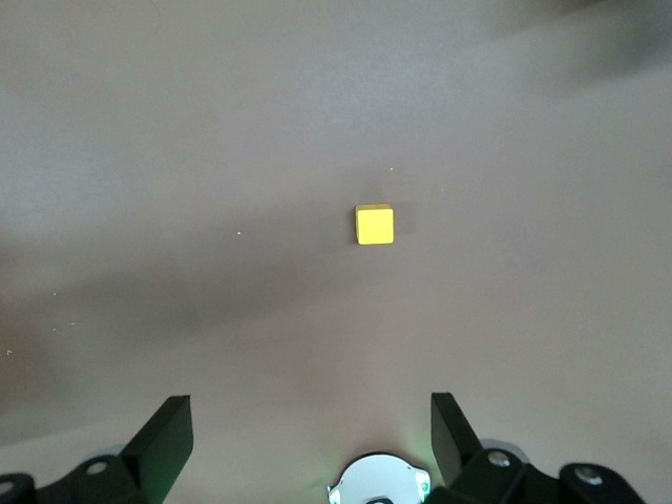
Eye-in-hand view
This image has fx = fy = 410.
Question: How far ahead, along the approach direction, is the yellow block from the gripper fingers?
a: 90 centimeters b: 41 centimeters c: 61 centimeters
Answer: b

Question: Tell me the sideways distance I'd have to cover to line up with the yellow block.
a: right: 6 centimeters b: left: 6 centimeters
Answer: a

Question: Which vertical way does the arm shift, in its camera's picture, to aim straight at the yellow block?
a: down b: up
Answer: b

